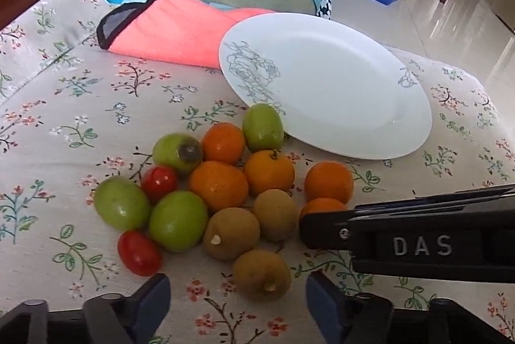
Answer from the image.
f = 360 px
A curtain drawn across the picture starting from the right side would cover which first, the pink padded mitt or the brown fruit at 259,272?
the brown fruit
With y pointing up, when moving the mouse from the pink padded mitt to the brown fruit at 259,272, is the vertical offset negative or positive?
negative
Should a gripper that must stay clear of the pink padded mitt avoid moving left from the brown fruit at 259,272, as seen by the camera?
yes
